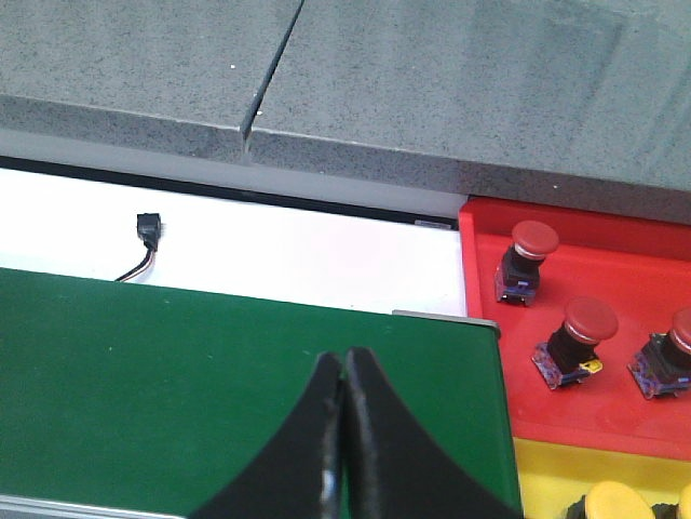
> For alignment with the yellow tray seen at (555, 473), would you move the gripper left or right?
Easy: right.
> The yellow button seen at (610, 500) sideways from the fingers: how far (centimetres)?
My estimate is 14.4cm to the right.
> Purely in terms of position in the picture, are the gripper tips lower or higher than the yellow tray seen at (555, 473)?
The gripper tips are higher in the picture.
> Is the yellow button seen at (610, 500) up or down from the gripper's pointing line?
Move the gripper down.
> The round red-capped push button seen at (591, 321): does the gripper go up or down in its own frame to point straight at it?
Move down.
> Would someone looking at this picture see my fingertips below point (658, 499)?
No.
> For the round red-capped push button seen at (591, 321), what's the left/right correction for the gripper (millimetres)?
Roughly 173mm to the right.
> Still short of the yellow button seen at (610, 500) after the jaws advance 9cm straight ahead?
yes
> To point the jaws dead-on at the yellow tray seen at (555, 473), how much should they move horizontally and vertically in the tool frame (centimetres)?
You'd move 14.6cm to the right and 21.0cm down.
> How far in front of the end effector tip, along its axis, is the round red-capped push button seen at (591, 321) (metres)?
0.243m.
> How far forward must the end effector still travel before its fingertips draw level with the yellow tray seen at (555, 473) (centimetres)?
About 20.1cm, forward only.
